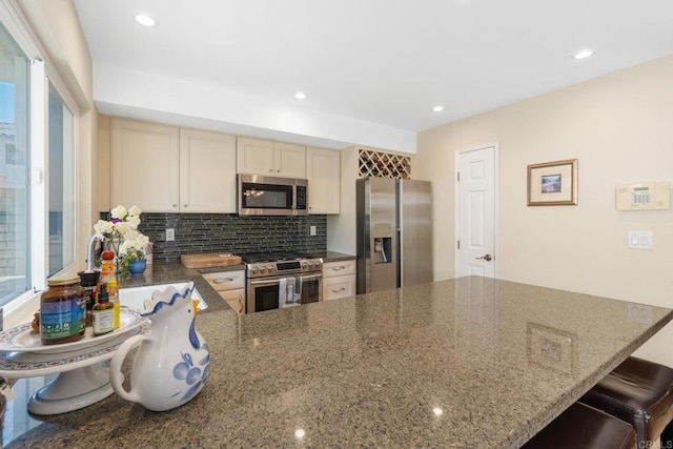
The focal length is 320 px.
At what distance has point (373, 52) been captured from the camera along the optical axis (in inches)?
82.8

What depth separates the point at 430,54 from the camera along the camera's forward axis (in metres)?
2.13

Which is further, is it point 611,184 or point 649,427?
point 611,184

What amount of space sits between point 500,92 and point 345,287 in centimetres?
238

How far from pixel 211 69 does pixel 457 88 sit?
6.49 ft

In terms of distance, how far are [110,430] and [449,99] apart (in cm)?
313

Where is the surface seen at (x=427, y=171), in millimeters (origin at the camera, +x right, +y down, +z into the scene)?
(1099, -635, 3809)

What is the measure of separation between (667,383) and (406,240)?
239cm

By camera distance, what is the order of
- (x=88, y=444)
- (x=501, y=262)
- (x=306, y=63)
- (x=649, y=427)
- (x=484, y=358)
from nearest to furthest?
(x=88, y=444) < (x=484, y=358) < (x=649, y=427) < (x=306, y=63) < (x=501, y=262)

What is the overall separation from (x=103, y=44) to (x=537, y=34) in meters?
2.68

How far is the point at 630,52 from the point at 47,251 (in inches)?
141

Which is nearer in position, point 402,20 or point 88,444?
point 88,444

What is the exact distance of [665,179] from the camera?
2.12 metres

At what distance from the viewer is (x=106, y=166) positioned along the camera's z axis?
2559 millimetres

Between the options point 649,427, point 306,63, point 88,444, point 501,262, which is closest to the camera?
point 88,444

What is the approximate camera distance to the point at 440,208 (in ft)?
12.0

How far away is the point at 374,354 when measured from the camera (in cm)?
89

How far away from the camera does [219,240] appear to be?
10.9 feet

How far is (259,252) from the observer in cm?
355

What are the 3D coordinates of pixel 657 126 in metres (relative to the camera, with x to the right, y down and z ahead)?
(2.19, -0.67, 2.15)

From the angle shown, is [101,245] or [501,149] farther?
[501,149]

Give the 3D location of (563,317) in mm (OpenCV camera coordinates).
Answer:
(904, 369, 1257)

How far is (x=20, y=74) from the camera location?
136 cm
